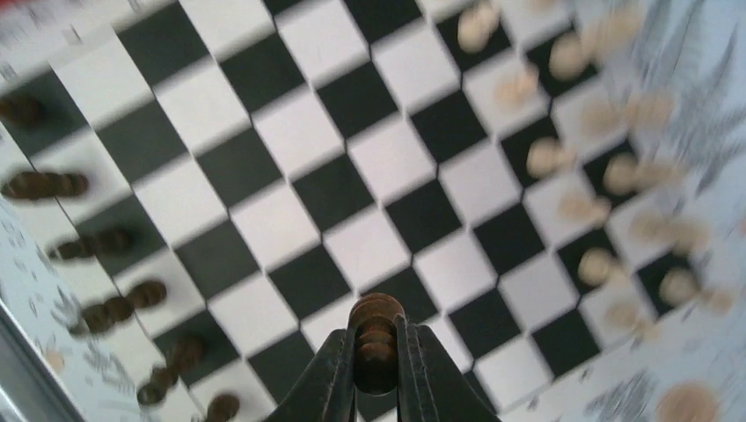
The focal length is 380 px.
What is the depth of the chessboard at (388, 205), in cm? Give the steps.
Actual size ≈ 33.1 cm
Endpoints: (66, 215), (651, 197)
Size in the image = √((651 - 66)² + (215 - 197)²) = 585 px
Distance = focal length × actual size / size in the image = 380 × 33.1 / 585 = 21.5 cm
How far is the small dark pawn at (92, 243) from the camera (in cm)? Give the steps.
Actual size ≈ 4.0 cm
Endpoints: (52, 249), (131, 239)
Size in the image = √((131 - 52)² + (249 - 239)²) = 80 px
Distance = focal length × actual size / size in the image = 380 × 4.0 / 80 = 19.0 cm
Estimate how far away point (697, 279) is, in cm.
23.0
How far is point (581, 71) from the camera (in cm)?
21.3
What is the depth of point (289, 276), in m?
0.21
